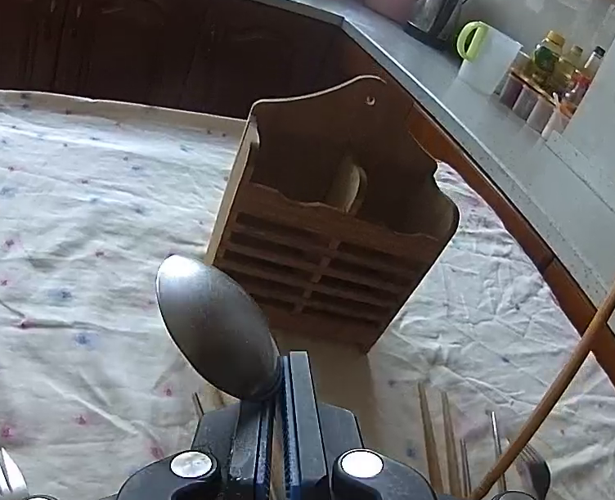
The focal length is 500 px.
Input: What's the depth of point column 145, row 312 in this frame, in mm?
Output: 337 millimeters
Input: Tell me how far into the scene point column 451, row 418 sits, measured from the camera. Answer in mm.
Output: 372 millimeters
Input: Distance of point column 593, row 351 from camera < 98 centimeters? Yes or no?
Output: yes
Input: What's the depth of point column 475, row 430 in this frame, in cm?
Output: 37.2 centimeters
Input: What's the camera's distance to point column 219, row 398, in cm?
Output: 30.7 centimeters
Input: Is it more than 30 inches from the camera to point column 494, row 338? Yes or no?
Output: no
